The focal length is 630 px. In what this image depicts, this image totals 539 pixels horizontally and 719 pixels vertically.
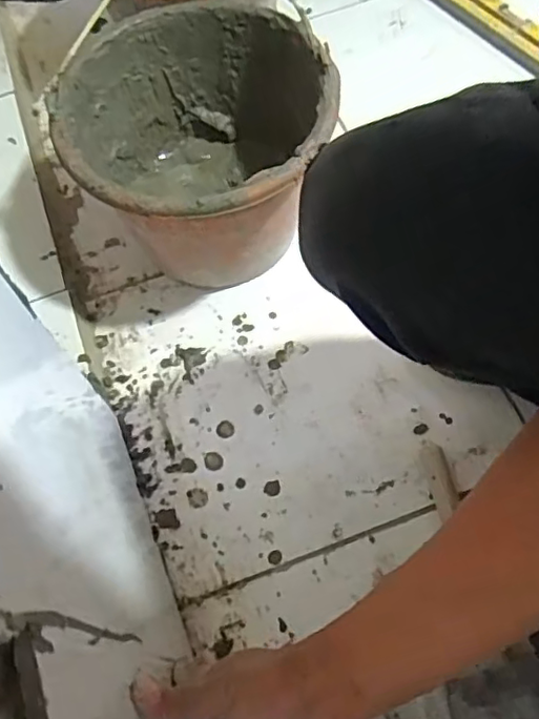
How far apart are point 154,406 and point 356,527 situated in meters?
0.235

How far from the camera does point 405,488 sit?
1.952 feet

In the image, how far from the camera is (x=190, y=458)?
623mm

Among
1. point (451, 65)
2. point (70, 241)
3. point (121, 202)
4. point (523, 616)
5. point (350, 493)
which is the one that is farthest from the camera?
point (451, 65)

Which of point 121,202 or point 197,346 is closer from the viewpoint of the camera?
point 121,202

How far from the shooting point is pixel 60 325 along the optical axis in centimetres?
67.4

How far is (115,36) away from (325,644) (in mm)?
602

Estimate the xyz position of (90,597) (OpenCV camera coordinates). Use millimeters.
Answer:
(-161, 215, 574)

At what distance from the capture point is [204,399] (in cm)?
65.0

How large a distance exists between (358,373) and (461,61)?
1.638ft

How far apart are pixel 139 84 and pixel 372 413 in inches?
17.42

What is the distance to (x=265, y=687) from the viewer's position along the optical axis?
345mm

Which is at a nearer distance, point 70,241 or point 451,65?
point 70,241

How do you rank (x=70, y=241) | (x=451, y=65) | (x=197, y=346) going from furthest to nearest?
1. (x=451, y=65)
2. (x=70, y=241)
3. (x=197, y=346)

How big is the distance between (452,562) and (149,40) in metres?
0.597

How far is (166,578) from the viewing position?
0.571m

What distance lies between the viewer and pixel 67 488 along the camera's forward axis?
0.630 metres

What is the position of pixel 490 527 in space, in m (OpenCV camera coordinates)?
(0.116, 0.088, 0.336)

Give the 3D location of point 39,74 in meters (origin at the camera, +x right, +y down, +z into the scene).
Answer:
(-0.340, -0.421, 0.913)

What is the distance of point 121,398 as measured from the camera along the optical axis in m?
0.659

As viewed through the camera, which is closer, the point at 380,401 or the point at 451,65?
the point at 380,401

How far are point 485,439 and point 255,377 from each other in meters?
0.234

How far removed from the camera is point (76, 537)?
0.602 m
